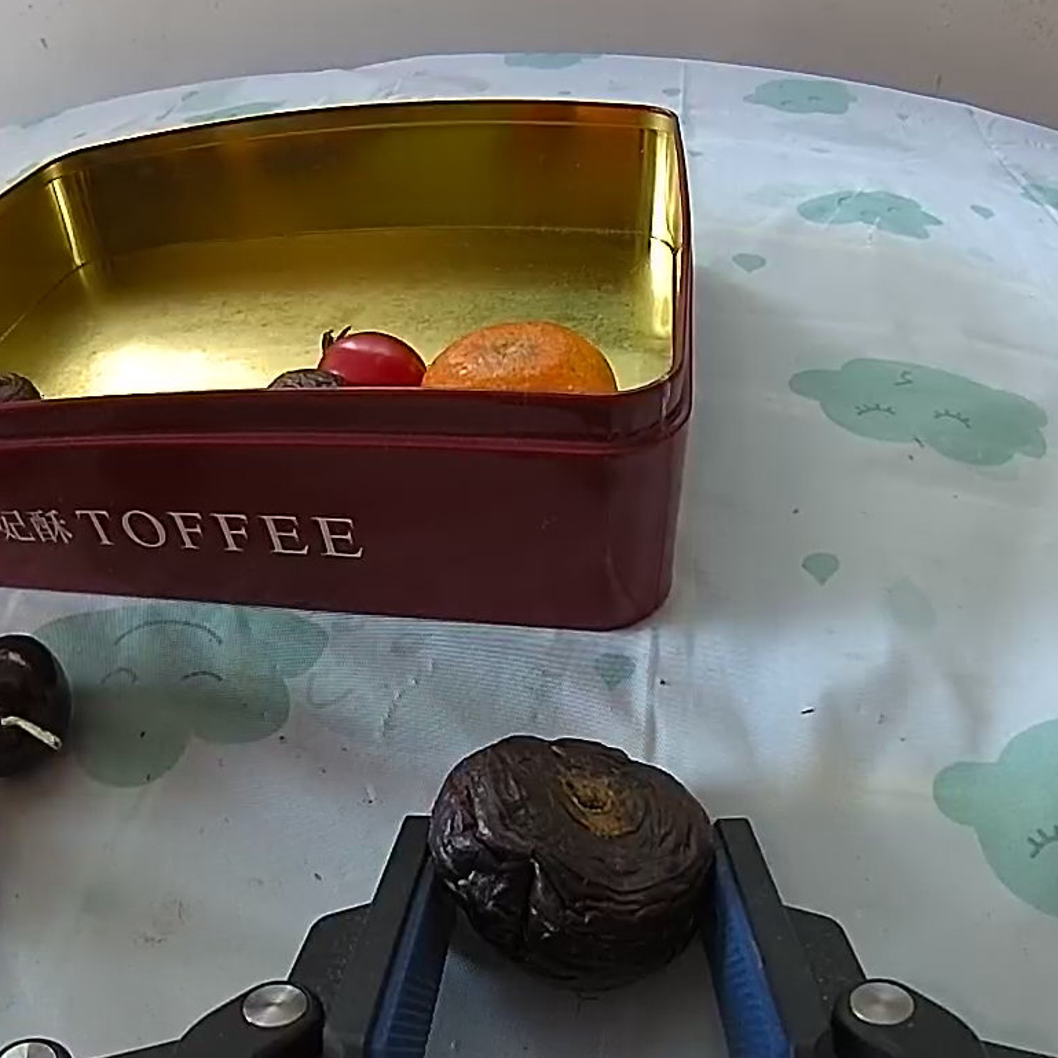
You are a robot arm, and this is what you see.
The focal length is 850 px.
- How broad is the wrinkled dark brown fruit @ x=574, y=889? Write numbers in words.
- four centimetres
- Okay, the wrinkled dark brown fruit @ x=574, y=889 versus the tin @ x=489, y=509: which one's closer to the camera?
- the wrinkled dark brown fruit
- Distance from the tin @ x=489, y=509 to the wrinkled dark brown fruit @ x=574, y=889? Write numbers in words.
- six centimetres
